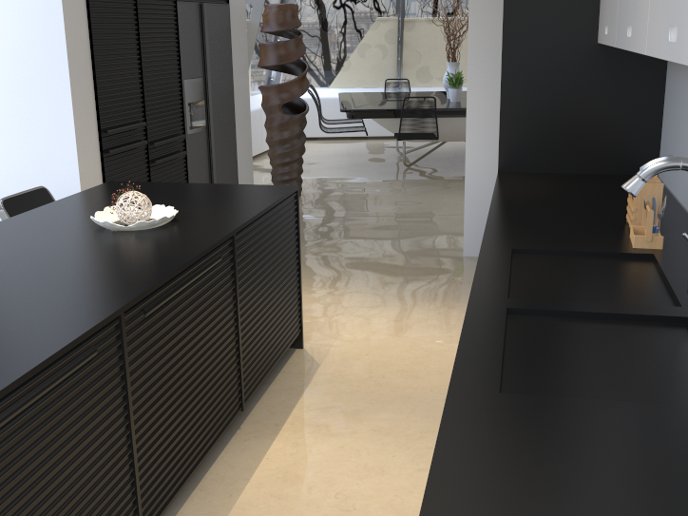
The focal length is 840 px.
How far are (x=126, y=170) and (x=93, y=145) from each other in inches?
16.7

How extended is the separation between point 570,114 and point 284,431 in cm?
220

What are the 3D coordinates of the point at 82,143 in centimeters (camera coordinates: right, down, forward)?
(-152, -67, 493)

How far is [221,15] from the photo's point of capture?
6830 mm

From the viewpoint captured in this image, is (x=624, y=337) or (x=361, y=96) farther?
(x=361, y=96)

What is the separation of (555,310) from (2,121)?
3.80 meters

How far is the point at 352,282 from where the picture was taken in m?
5.50

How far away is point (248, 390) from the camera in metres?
3.54

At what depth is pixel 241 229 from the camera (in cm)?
340

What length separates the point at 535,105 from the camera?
14.3 ft

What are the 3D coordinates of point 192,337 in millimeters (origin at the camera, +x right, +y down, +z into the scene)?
(-523, 275, 2920)

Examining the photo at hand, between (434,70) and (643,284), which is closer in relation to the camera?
(643,284)

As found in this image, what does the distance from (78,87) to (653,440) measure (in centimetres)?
412

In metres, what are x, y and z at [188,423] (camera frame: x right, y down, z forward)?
(-0.53, 0.57, 2.91)

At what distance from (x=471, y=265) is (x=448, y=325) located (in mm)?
1250

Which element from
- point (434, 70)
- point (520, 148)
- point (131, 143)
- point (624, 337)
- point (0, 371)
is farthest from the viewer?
point (434, 70)

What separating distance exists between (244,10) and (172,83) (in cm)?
164

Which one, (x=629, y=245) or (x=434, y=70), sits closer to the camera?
(x=629, y=245)

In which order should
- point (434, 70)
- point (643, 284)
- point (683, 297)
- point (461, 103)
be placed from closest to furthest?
point (683, 297) → point (643, 284) → point (461, 103) → point (434, 70)

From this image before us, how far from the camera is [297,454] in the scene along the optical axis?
10.8 ft

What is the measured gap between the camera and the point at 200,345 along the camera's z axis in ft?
9.84

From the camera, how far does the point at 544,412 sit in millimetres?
1684

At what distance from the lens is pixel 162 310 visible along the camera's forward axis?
8.71ft
